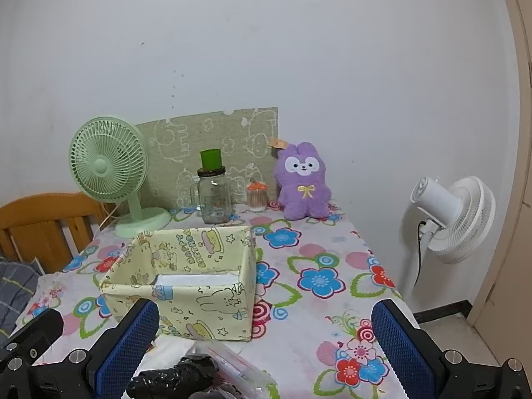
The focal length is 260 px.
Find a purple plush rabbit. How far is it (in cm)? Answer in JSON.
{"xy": [304, 195], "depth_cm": 63.4}
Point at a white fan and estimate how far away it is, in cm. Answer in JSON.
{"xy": [460, 212], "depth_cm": 59.7}
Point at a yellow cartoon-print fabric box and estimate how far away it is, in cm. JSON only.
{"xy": [207, 311], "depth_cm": 29.2}
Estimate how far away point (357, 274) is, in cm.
43.0
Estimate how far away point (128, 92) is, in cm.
62.2
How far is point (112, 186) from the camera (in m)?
0.53
